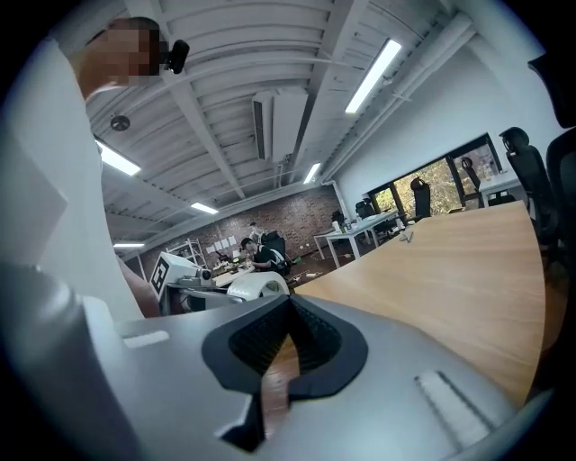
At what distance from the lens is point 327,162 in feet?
13.22

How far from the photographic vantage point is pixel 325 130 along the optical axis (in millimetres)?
2568

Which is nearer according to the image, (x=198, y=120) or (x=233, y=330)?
(x=233, y=330)

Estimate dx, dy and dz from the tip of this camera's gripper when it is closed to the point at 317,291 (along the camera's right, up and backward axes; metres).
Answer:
(0.131, -0.232, -0.475)

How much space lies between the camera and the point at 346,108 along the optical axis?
1.45m

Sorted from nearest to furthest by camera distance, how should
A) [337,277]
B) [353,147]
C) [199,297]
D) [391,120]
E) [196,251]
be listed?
[199,297]
[337,277]
[391,120]
[353,147]
[196,251]

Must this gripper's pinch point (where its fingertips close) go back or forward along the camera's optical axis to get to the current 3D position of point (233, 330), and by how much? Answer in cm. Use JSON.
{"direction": "back", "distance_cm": 5.4}

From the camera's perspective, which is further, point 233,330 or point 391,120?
point 391,120

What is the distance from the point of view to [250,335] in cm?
6.1

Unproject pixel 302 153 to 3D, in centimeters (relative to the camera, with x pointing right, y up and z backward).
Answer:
(29.7, 173.4, -291.2)

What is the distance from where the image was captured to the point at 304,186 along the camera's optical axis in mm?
4469

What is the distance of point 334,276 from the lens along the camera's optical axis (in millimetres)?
660

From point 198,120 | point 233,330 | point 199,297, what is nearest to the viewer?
point 233,330

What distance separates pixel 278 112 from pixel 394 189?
300.7 cm

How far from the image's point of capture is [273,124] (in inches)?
68.48

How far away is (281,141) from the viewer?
221.2 cm

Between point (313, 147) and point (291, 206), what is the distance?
1.94 meters

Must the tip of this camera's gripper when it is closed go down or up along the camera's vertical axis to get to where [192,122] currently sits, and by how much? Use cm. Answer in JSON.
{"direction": "up", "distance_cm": 141.9}

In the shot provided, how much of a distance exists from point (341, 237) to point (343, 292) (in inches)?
62.73

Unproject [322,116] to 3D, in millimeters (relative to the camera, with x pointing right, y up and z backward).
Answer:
(621, 2132, -2132)

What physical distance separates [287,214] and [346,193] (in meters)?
2.11

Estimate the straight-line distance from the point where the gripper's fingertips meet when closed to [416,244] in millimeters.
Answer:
805

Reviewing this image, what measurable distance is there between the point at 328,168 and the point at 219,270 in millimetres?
4147

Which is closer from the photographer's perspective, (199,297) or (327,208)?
(199,297)

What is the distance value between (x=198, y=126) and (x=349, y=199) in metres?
4.36

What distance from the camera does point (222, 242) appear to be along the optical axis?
13.161ft

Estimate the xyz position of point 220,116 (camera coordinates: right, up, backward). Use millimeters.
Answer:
(-1036, 1683, -1578)
